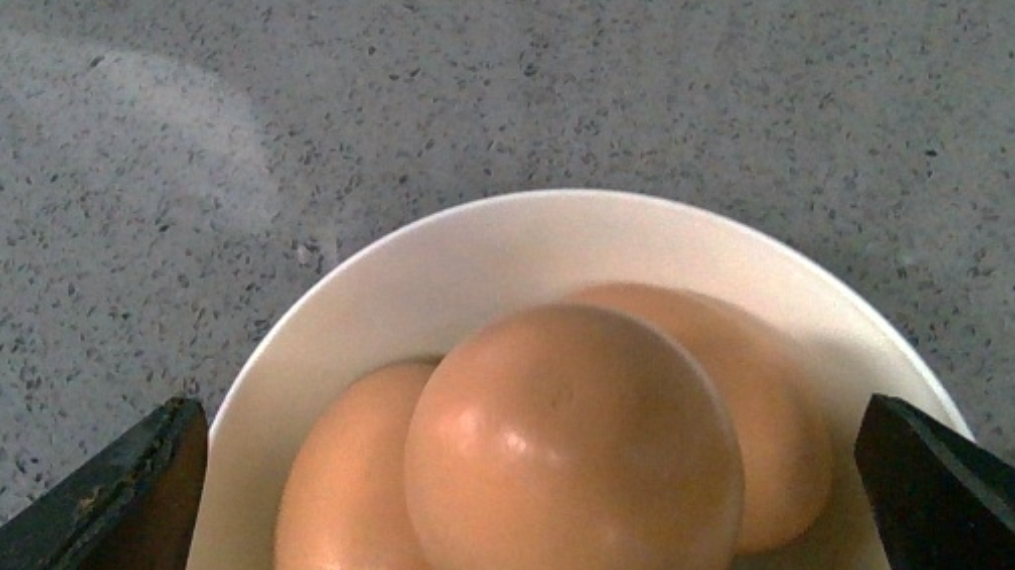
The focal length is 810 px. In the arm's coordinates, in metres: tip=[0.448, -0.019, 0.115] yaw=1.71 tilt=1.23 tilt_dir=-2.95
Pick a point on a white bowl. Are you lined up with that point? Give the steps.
White bowl: pixel (480, 260)
Where the gripper would land if lowered straight down: (516, 421)
Offset right in the picture ≈ -0.007 m
Offset up in the picture ≈ 0.046 m
Picture right, in the arm's axes = (cos(yaw), sin(yaw)) = (cos(1.71), sin(1.71)) = (-0.139, 0.990)
Picture up, in the arm's axes = (-sin(yaw), cos(yaw)) = (-0.990, -0.139)
Move = offset right × picture right + offset up × picture up = -0.007 × (-0.139, 0.990) + 0.046 × (-0.990, -0.139) = (-0.045, -0.013) m
Goal = tip + move = (0.448, -0.019) + (-0.045, -0.013) = (0.403, -0.032) m
Length of the move = √((-0.045)² + (-0.013)²) = 0.047 m
Lined up (within 0.02 m)? 0.047 ≥ 0.02, so no
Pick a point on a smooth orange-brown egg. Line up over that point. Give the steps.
Smooth orange-brown egg: pixel (754, 363)
Where the gripper would land if lowered straight down: (516, 421)
Offset right in the picture ≈ 0.037 m
Offset up in the picture ≈ 0.022 m
Picture right, in the arm's axes = (cos(yaw), sin(yaw)) = (cos(1.71), sin(1.71)) = (-0.139, 0.990)
Picture up, in the arm's axes = (-sin(yaw), cos(yaw)) = (-0.990, -0.139)
Move = offset right × picture right + offset up × picture up = 0.037 × (-0.139, 0.990) + 0.022 × (-0.990, -0.139) = (-0.027, 0.034) m
Goal = tip + move = (0.448, -0.019) + (-0.027, 0.034) = (0.421, 0.015) m
Length of the move = √((-0.027)² + 0.034²) = 0.043 m
Lined up before the move (within 0.02 m)? 0.043 ≥ 0.02, so no
